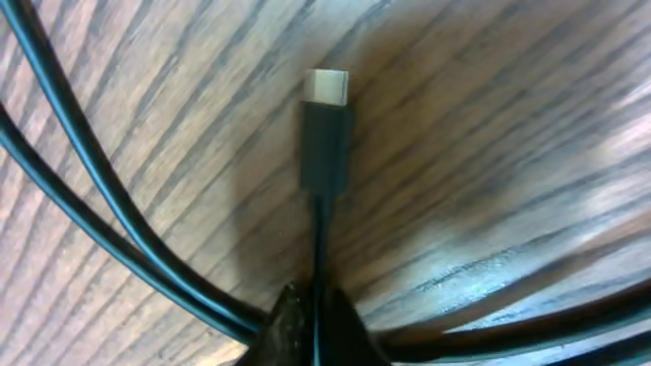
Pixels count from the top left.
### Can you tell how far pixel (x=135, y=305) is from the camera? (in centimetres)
11

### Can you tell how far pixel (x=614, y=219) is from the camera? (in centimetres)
7

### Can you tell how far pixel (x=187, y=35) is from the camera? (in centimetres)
8

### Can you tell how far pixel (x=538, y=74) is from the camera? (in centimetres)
7

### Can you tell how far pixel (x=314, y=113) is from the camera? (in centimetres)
8

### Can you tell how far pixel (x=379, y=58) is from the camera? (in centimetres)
7

